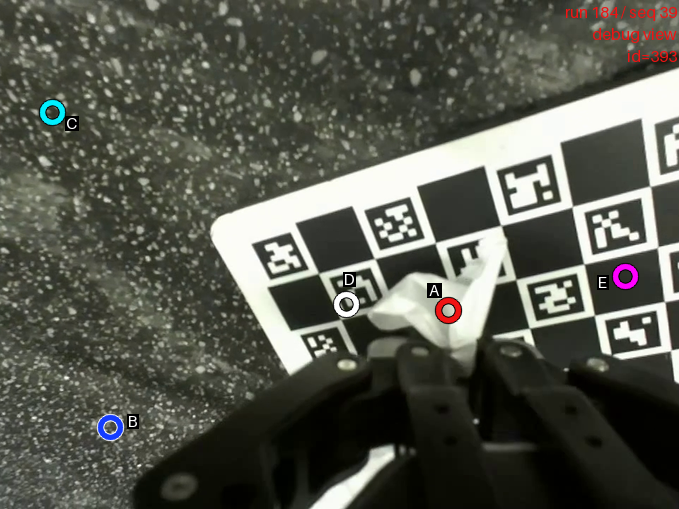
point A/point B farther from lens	point B
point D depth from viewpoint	17.6 cm
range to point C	15.7 cm
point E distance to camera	15.6 cm
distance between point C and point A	13.1 cm
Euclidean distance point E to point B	22.5 cm
